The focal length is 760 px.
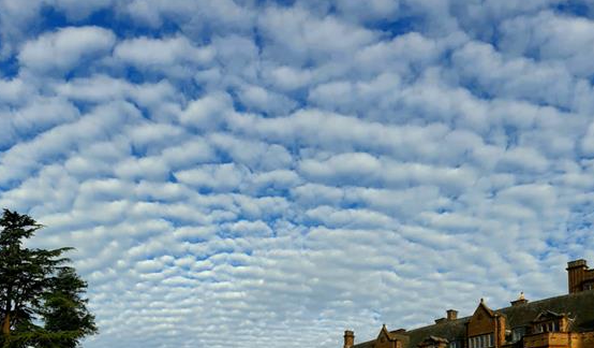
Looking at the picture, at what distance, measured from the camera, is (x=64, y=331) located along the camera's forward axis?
5455 cm

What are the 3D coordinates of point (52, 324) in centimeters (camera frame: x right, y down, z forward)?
(-1846, 1142, 5771)

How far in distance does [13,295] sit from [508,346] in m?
38.8

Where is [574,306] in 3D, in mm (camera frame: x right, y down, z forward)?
(22447, 10717, 59689)

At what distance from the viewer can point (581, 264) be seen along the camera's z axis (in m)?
67.8

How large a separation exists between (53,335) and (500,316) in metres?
35.2

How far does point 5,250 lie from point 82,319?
8140mm

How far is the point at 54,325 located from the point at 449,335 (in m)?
35.5

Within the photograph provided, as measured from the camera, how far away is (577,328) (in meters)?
57.2

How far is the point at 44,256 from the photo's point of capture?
187 ft

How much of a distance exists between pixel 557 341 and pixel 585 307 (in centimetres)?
532

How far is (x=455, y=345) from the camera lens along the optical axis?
68.0 meters

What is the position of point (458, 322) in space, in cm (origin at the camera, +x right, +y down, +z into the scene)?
(1562, 1437, 7182)

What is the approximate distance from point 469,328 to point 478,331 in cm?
116

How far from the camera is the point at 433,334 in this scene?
7349cm

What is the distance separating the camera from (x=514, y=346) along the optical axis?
60189 mm

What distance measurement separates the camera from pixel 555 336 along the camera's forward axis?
55237mm

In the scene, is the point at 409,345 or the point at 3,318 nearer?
the point at 3,318

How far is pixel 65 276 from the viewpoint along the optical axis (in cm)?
5838

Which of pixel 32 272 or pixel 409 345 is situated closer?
pixel 32 272
